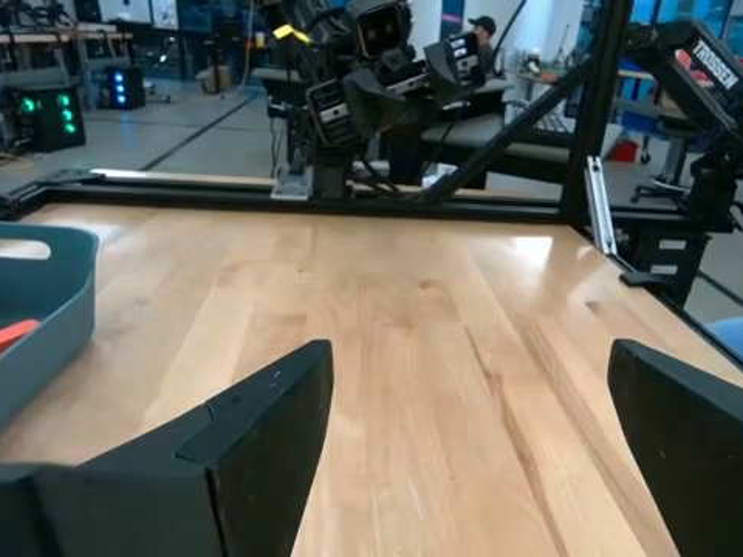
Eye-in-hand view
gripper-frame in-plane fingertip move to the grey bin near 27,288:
318 millimetres left, 80 millimetres down
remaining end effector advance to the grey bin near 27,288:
263 millimetres
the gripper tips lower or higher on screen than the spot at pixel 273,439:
higher
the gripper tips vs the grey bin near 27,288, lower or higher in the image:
lower
